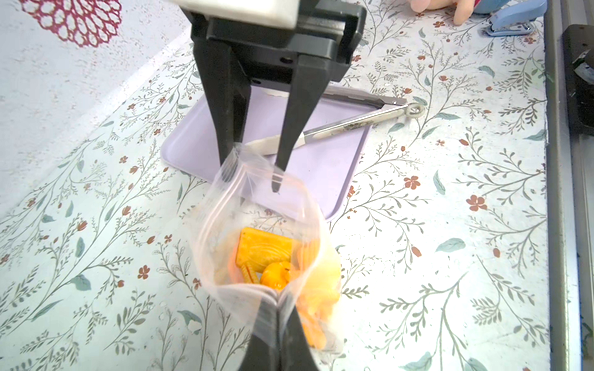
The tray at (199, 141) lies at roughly 0.345 metres from the camera.
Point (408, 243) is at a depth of 0.214 metres.
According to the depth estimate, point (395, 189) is 0.244 metres from the camera.
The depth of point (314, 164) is 0.278 metres.
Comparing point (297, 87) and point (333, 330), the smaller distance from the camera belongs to point (297, 87).
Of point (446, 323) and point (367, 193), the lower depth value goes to point (446, 323).
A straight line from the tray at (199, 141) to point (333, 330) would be 0.308 metres long.
